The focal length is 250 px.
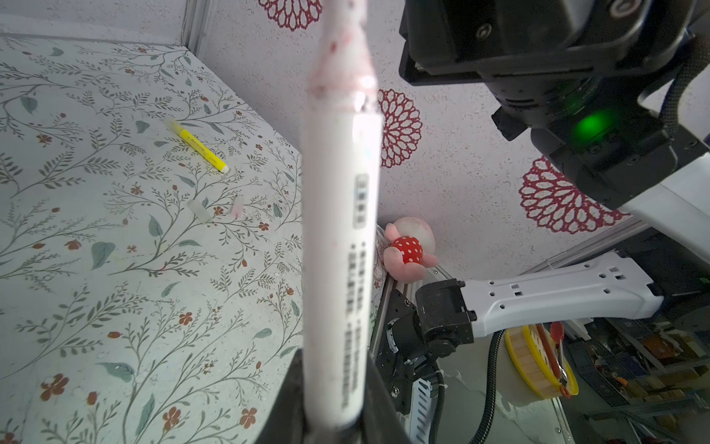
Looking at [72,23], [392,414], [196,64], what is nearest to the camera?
[392,414]

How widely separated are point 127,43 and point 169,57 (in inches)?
2.95

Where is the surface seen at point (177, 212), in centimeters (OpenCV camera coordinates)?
(-22.4, -0.9, 35.7)

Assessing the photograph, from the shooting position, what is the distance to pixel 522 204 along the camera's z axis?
1.848 ft

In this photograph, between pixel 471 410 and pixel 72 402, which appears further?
pixel 471 410

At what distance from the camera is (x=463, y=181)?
23.09 inches

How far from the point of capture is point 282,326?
1.146 feet

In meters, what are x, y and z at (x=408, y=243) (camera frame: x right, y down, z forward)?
(0.165, 0.050, 0.551)

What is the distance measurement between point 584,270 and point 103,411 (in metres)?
0.54

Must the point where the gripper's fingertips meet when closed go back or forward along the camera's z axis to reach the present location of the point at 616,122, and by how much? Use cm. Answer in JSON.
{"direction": "forward", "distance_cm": 6.1}

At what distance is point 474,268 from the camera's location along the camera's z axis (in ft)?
2.21

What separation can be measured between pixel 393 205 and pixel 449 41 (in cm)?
58.4

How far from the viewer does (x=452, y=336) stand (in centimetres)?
35.0

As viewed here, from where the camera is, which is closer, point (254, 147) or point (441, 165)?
point (254, 147)

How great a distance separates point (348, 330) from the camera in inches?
2.17

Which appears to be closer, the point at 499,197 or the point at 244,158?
the point at 244,158

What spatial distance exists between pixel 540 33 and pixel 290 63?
62.7cm

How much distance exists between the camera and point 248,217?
1.400 feet

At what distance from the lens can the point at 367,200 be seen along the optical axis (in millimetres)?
48

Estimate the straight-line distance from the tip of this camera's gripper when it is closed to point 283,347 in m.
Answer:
0.27

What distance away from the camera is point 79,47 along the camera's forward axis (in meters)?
0.43

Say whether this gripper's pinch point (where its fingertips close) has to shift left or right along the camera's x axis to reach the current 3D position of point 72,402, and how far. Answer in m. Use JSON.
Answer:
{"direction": "left", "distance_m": 0.218}

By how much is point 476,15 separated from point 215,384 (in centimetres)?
35.1

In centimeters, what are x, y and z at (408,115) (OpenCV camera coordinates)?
(17.0, -22.2, 56.5)

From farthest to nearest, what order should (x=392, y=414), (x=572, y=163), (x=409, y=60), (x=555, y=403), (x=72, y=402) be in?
1. (x=555, y=403)
2. (x=72, y=402)
3. (x=572, y=163)
4. (x=409, y=60)
5. (x=392, y=414)

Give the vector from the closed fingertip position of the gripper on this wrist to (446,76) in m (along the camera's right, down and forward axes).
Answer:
(0.059, -0.120, 0.033)

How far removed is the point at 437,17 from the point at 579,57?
4.9 cm
